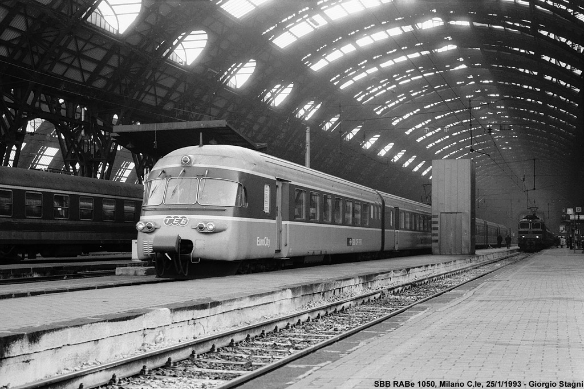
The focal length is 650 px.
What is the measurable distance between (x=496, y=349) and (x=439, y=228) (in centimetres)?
2702

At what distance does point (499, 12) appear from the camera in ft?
135

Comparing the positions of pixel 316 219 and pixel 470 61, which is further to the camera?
pixel 470 61

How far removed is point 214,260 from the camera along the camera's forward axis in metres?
15.0

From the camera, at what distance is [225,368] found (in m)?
7.50

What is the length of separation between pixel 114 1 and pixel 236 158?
816 inches

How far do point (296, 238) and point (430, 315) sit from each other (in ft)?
24.1

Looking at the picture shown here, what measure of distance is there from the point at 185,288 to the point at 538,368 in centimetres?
670

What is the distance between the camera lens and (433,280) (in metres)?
22.2

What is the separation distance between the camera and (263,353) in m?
8.47

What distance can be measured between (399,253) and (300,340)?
26.5 m

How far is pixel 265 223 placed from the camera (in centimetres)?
1645

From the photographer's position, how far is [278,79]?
46781mm

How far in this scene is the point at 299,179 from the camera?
18.9m

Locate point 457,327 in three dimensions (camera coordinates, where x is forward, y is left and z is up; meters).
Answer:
(10.06, -2.54, -2.05)

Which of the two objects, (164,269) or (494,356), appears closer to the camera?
(494,356)

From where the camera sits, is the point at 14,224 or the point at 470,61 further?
the point at 470,61

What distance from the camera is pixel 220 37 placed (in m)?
38.4

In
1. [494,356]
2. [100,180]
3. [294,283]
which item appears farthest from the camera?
[100,180]

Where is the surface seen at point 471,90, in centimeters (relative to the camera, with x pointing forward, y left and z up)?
(6256, -1723, 999)

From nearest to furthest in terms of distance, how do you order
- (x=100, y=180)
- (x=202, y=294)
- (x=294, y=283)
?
(x=202, y=294) → (x=294, y=283) → (x=100, y=180)

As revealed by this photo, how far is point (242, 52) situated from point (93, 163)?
1214cm

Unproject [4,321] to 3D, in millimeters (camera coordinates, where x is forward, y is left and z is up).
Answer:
(7438, 3269, -1448)
